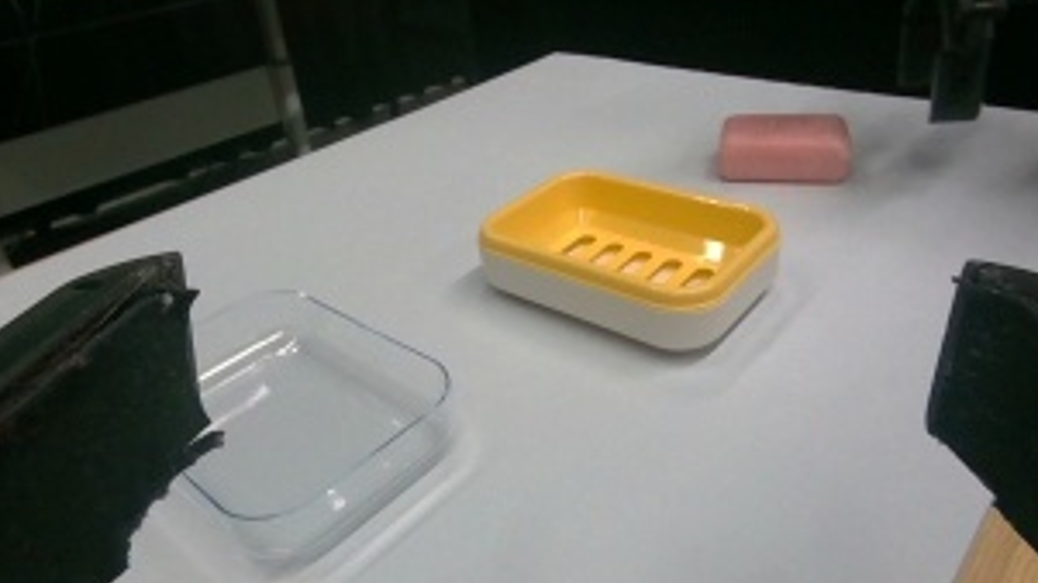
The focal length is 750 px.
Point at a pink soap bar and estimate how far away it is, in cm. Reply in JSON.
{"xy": [781, 146], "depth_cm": 45.6}
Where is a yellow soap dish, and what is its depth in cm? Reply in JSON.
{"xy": [646, 257], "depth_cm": 38.7}
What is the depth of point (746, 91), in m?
0.627
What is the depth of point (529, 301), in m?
0.378
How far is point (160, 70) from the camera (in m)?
2.136
